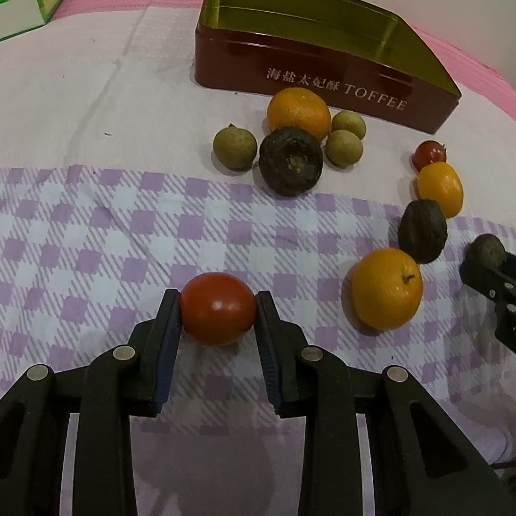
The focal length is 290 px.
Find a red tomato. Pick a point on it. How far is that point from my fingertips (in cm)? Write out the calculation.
Where the fingertips would meet: at (216, 298), depth ≈ 13.1 cm
Red tomato: at (217, 309), depth ≈ 10.3 cm
Ahead = object depth − fingertip depth = 10.3 − 13.1 = -2.8 cm
Right of the fingertips ≈ 0.1 cm
Down from the fingertips ≈ -0.3 cm
Straight-line distance = √(ahead² + right² + down²) = √((-2.8)² + 0.1² + (-0.3)²) = 2.8 cm
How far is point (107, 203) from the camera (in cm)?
15.8
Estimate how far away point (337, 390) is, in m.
0.060
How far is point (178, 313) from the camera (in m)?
0.107
